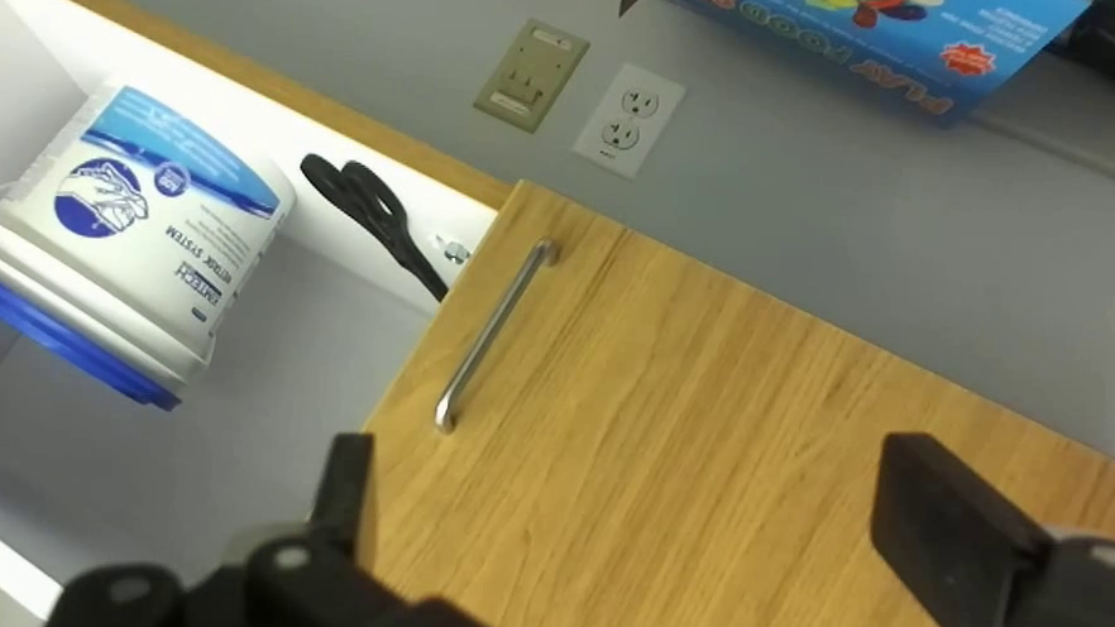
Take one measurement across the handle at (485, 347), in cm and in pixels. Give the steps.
Actual span: about 10.5 cm
Edge pixels: (437, 428), (551, 241)
Apparent span = sqrt((551 - 437)^2 + (428 - 241)^2) = 219 px
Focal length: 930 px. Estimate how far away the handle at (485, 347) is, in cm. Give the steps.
Distance from the camera = focal length * actual span / apparent span = 930 * 10.5 / 219 = 44.6 cm
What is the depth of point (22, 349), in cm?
87.8
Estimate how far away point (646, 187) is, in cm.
87.2
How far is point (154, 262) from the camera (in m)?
0.620
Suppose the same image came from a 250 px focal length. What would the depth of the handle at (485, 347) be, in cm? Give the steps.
Distance from the camera = focal length * actual span / apparent span = 250 * 10.5 / 219 = 12.0 cm
